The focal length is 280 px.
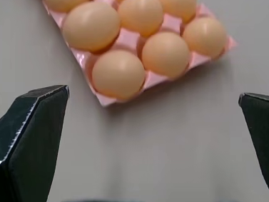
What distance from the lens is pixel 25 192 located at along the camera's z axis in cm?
6.4

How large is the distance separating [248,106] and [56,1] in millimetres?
197

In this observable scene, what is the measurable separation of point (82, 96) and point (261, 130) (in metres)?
0.17

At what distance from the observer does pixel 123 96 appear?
0.21 m

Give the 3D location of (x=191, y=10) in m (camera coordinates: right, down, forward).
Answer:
(0.055, -0.086, 0.264)

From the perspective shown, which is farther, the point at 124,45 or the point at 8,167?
the point at 124,45

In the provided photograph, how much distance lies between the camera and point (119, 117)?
22.8cm

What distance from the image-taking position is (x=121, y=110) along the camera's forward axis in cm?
23.2

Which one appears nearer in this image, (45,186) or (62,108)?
(45,186)

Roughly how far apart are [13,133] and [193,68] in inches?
8.63

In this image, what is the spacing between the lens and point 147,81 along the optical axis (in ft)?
0.72

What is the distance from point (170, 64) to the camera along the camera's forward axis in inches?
8.77

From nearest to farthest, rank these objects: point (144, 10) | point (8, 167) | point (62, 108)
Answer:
point (8, 167) < point (62, 108) < point (144, 10)

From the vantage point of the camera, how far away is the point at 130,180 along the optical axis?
200mm

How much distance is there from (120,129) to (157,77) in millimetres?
51

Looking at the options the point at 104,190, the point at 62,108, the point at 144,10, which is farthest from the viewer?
the point at 144,10

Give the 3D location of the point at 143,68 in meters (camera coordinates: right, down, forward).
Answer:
(0.007, -0.026, 0.216)

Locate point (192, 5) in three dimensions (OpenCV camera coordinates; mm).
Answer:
(56, -92, 263)

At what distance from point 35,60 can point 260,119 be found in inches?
8.30

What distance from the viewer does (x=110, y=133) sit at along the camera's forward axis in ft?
0.72

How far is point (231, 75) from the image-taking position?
25.8 centimetres
